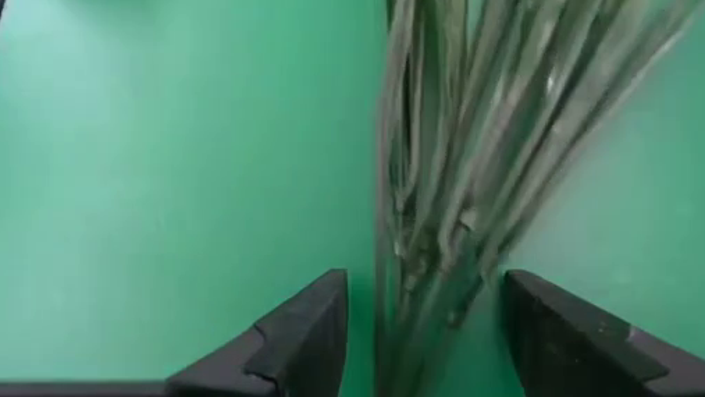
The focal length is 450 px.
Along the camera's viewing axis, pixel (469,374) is 10.1 centimetres out.
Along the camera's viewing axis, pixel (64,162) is 12.7 centimetres out.
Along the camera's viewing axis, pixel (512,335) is 10.2 centimetres out.
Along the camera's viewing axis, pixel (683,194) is 10.0 centimetres out.
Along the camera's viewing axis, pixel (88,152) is 12.5 centimetres out.
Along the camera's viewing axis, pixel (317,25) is 12.1 centimetres out.
